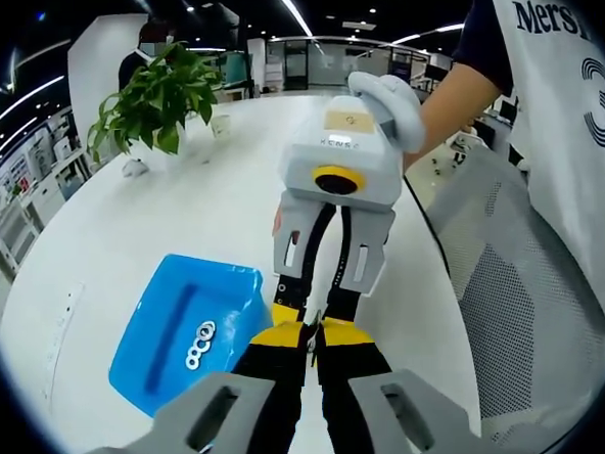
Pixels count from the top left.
I wonder if pixel column 202, row 195 is further away from the camera than pixel column 263, row 338. Write 1 for yes and 0 for no.
=> 1
Distance, pixel column 305, row 205 to pixel column 175, row 114?
=> 0.456 meters
I'd like the distance from the camera to pixel column 155, row 363.
=> 0.157 meters
